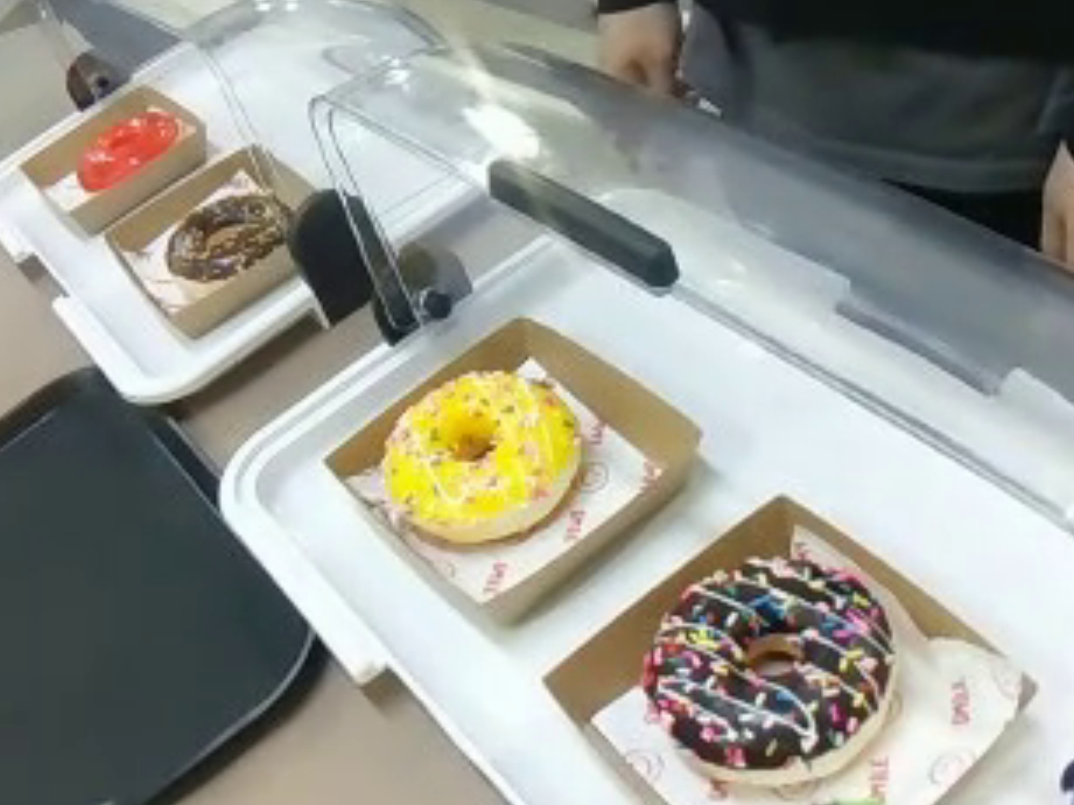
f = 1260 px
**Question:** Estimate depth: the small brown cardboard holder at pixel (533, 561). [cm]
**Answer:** About 55.9 cm.

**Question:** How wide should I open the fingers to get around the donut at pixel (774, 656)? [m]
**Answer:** About 0.092 m.

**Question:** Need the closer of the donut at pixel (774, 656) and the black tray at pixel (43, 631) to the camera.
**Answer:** The donut.

